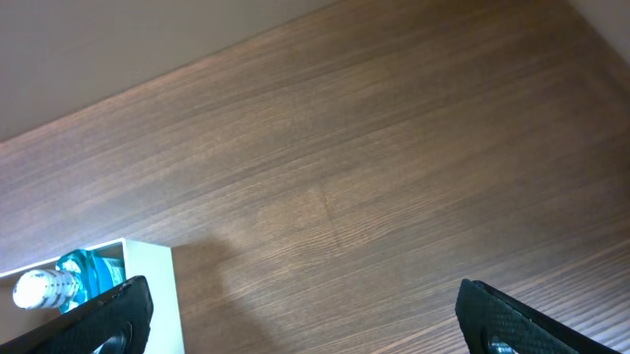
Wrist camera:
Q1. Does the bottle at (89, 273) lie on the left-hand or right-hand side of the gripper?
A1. Left, as far as I can tell.

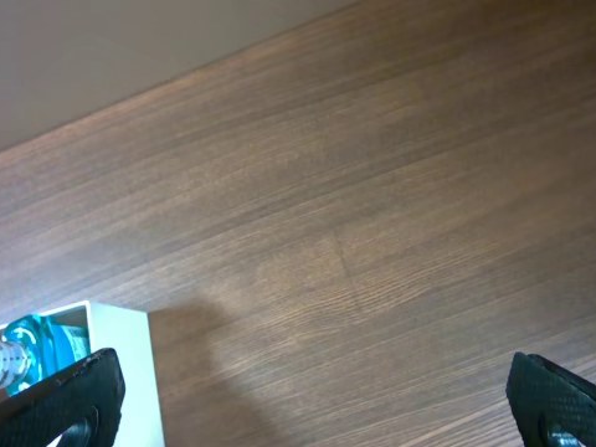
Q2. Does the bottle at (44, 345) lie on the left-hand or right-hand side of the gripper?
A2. Left, as far as I can tell.

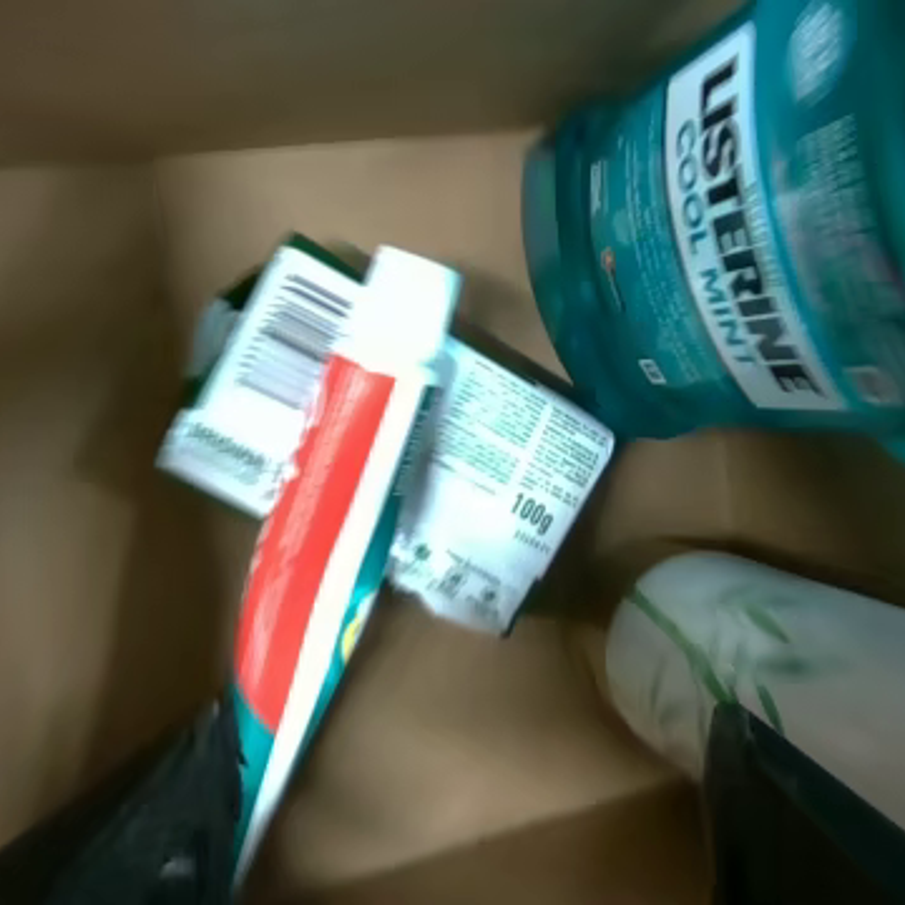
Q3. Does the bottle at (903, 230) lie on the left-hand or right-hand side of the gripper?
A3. Right, as far as I can tell.

